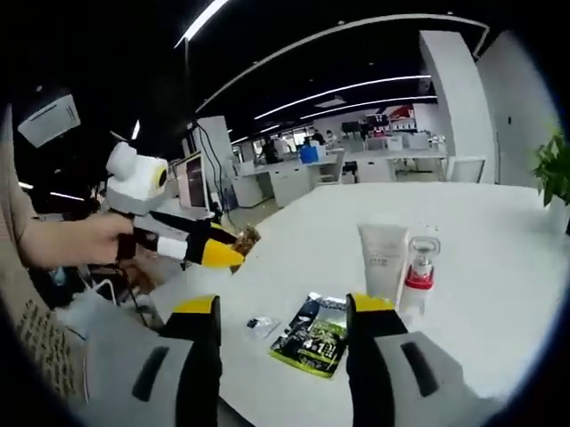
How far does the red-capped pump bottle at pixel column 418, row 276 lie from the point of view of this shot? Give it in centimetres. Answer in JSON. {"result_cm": 16}
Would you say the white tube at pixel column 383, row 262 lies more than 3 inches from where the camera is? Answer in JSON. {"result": true}
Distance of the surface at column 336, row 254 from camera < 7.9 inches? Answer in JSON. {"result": false}
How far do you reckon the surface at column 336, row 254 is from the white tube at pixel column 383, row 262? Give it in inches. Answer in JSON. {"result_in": 12}
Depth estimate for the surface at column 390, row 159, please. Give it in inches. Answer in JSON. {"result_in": 87}
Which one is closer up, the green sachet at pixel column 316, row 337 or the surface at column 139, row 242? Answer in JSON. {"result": "surface at column 139, row 242"}
